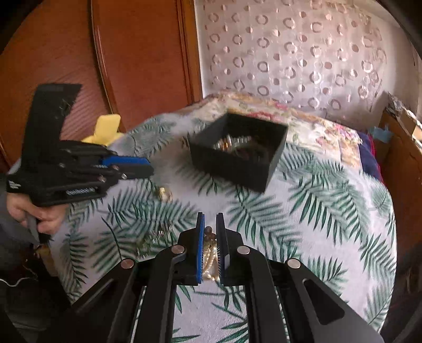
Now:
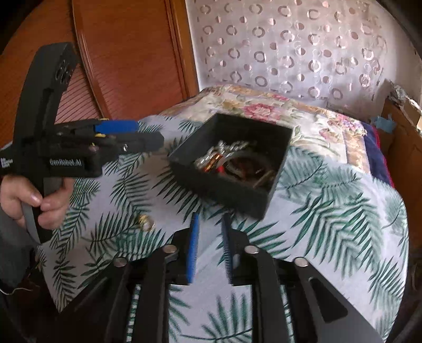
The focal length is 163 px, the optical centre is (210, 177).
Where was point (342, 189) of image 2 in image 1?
[330, 176]
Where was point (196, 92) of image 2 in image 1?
[200, 97]
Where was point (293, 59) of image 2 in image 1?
[295, 70]
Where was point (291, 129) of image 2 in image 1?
[286, 127]
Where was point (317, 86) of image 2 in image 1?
[317, 97]
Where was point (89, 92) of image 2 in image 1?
[100, 87]
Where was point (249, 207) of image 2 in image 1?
[253, 182]
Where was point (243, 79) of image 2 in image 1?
[245, 88]
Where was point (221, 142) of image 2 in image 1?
[228, 135]
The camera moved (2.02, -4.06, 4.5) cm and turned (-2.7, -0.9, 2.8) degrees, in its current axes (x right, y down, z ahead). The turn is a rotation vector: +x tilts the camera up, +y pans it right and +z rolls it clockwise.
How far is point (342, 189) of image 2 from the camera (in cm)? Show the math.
Match in image 1: (330, 176)
Lens distortion: too large to triangulate
Depth by eye ≈ 18.3 cm
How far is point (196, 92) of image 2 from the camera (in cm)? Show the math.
Match in image 1: (200, 97)
Lens distortion: too large to triangulate
Depth by eye ≈ 209.6 cm
